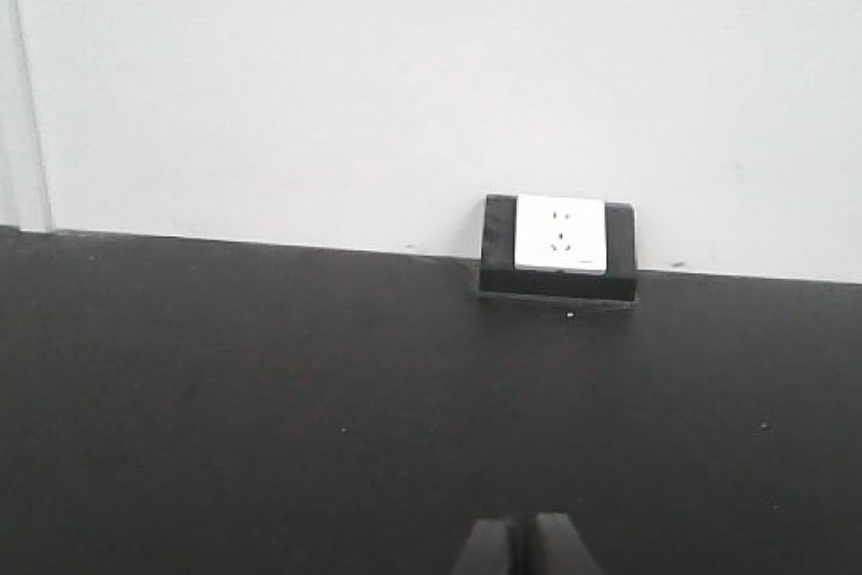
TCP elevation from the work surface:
230 millimetres
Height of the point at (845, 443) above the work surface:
0 millimetres
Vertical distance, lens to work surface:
310 millimetres
